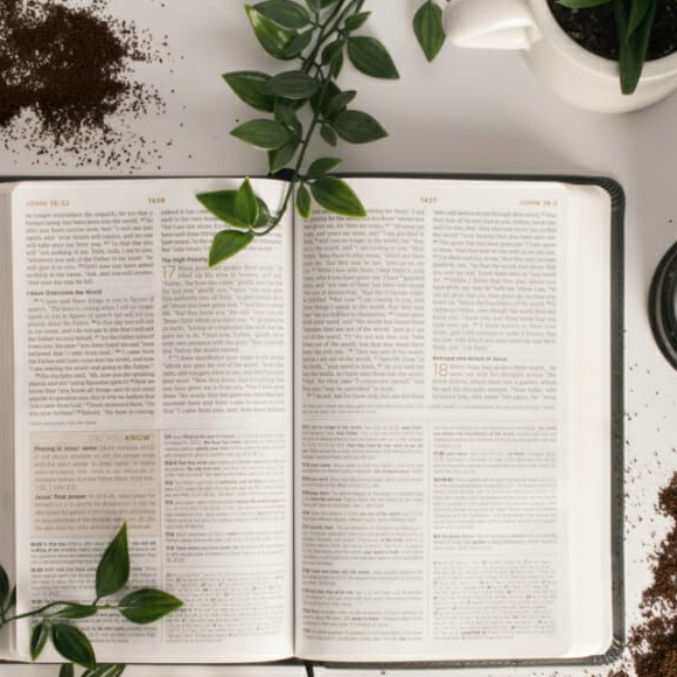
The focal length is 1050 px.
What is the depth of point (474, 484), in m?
0.498
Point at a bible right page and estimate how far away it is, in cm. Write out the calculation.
Location: (453, 423)
Opposite edges: (445, 657), (466, 183)
Apparent size = sqrt((466 - 445)**2 + (657 - 183)**2) = 474 px
True size ~ 22.3 cm
Depth = focal length * true size / apparent size = 1050 * 22.3 / 474 = 49.4 cm
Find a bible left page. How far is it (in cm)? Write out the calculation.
Location: (154, 414)
Opposite edges: (116, 183), (187, 662)
Apparent size = sqrt((187 - 116)**2 + (662 - 183)**2) = 484 px
True size ~ 22.6 cm
Depth = focal length * true size / apparent size = 1050 * 22.6 / 484 = 49.0 cm
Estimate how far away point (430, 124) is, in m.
0.515
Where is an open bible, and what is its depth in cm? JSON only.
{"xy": [290, 418], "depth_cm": 49.0}
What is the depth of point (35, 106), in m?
0.512
